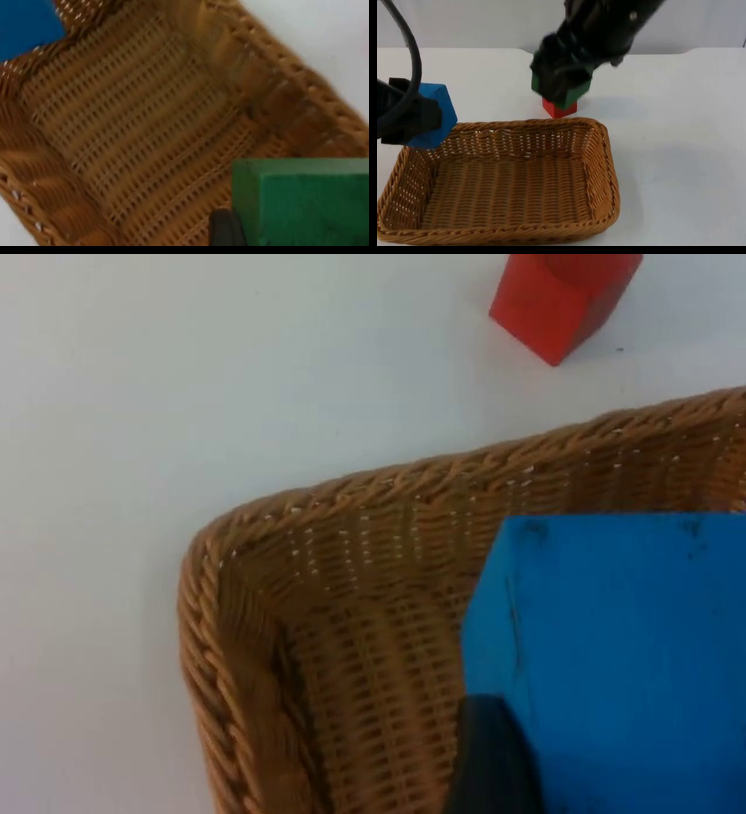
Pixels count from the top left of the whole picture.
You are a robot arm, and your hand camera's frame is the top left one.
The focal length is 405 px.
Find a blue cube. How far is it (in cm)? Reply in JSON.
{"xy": [0, 11], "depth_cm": 14.8}
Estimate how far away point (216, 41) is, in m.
0.290
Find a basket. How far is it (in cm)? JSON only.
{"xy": [127, 117], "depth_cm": 31.1}
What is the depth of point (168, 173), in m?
0.301
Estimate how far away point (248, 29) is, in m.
0.262
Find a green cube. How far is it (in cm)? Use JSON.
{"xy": [310, 215], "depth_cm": 8.6}
